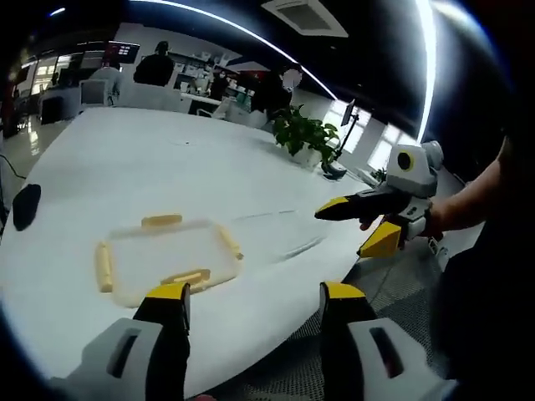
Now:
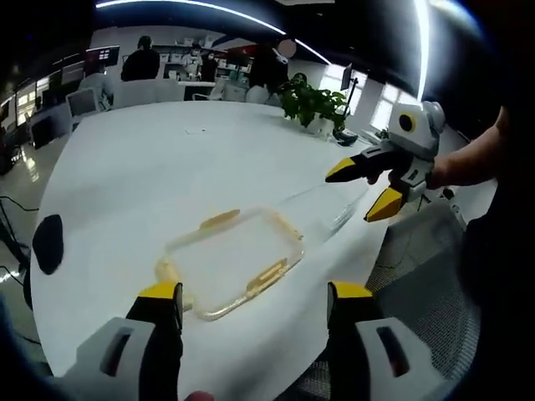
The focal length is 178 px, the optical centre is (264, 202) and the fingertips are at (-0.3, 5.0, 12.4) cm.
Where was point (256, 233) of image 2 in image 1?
[198, 243]
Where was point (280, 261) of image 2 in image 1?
[200, 271]
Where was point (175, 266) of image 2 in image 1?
[110, 249]
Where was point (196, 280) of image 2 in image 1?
[125, 268]
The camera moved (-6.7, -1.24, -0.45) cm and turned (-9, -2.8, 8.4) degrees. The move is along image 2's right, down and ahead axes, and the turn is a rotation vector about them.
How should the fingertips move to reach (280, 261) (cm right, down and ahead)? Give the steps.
Match in image 1: (200, 271)
Lens distortion: too large to triangulate
Estimated depth ~ 19.1 cm
Right of the camera ~ 1.8 cm
Down from the camera ~ 6.7 cm
Offset = (right, down, depth) - fingertips = (1.8, 6.7, 19.1) - (-0.3, 5.0, 12.4) = (2.1, 1.7, 6.7) cm
Would closing now pinch that exact spot? no
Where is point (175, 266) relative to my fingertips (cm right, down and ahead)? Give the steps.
Match in image 1: (110, 249)
Lens distortion: too large to triangulate
Estimated depth ~ 18.0 cm
Right of the camera ~ -10.4 cm
Down from the camera ~ 7.5 cm
Offset = (right, down, depth) - fingertips = (-10.4, 7.5, 18.0) - (-0.3, 5.0, 12.4) = (-10.1, 2.5, 5.6) cm
Would closing now pinch that exact spot? no
